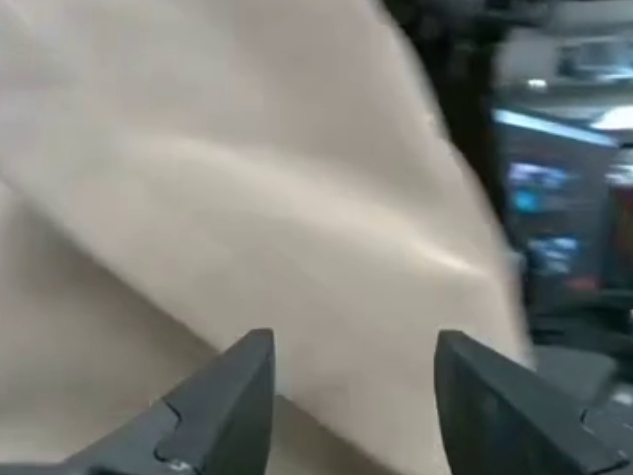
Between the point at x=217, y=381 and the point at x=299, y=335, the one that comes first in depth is the point at x=217, y=381.
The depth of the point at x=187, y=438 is 0.07 m.
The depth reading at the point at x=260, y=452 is 0.08 m.
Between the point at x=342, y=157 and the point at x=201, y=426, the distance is 0.11 m.
